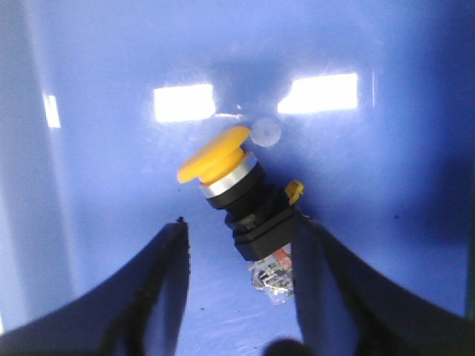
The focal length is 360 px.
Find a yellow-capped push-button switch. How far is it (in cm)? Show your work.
Pixel: (218, 159)
Endpoints: (187, 181), (249, 135)
Size in pixels = sqrt((249 - 187)^2 + (181 - 135)^2) = 77 px
Real size ≈ 3.3 cm
Distance from the camera = focal length * real size / size in pixels = 360 * 3.3 / 77 = 15.4 cm
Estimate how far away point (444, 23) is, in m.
0.15
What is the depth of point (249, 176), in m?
0.15
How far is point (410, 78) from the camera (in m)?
0.16
